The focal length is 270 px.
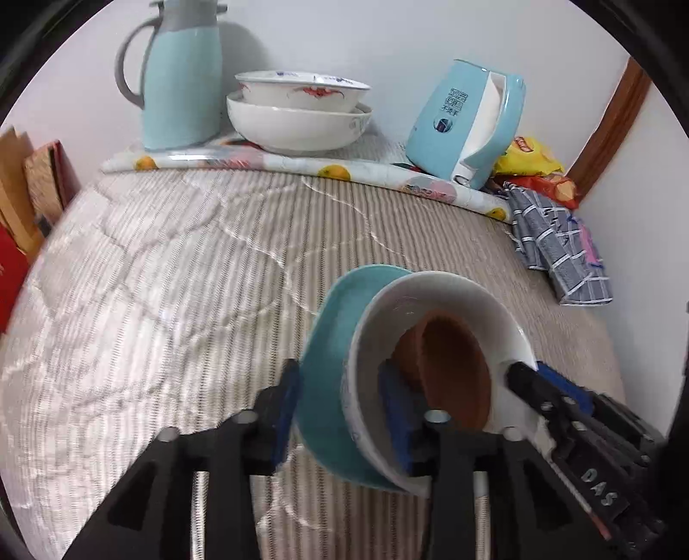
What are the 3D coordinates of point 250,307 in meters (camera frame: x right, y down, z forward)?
(-0.067, 0.007, 0.191)

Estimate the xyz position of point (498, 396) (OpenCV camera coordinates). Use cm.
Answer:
(10.3, 6.5, 14.0)

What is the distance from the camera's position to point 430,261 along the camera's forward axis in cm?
26.0

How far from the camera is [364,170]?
0.948 feet

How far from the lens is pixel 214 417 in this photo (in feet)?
0.470

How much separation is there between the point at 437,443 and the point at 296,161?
0.300 metres

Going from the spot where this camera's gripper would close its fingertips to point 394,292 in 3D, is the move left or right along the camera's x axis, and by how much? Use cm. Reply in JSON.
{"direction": "right", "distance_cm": 2.8}

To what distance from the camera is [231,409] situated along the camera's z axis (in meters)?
0.149

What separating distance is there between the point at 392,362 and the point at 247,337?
0.360ft

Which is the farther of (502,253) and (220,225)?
(502,253)

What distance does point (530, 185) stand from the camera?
36.4 centimetres

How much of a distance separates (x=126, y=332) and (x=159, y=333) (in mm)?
32

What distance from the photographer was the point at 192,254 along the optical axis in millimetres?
203

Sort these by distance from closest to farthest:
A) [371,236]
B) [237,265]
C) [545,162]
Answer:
[237,265], [371,236], [545,162]

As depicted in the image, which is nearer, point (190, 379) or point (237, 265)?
point (190, 379)

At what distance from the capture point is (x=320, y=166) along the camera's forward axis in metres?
0.279

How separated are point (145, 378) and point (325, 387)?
0.428ft

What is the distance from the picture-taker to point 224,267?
0.204m

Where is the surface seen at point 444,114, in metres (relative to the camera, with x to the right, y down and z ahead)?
(0.147, -0.257, 0.283)

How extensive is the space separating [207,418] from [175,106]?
0.363m

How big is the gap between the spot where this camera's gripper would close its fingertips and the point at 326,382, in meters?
0.011

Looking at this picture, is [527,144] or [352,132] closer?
[352,132]

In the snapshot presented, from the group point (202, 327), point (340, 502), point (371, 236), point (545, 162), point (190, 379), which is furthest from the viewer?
point (545, 162)

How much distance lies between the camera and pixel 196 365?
15.8 cm

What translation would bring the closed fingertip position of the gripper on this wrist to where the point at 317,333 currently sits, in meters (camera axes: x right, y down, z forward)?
(-0.012, -0.015, 0.012)

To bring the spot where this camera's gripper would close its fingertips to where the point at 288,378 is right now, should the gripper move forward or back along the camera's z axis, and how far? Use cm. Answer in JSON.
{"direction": "back", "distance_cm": 2.5}
